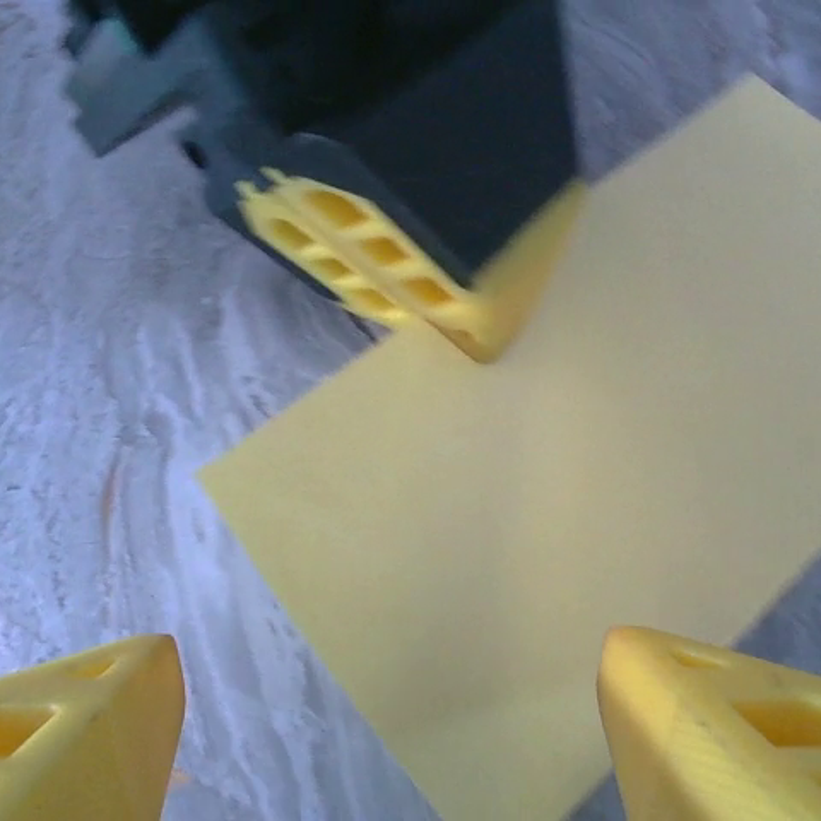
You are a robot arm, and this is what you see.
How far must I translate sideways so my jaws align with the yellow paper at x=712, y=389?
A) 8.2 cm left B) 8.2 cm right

B

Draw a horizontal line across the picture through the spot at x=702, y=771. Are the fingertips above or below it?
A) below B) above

B

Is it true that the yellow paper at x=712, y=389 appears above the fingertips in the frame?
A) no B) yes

B

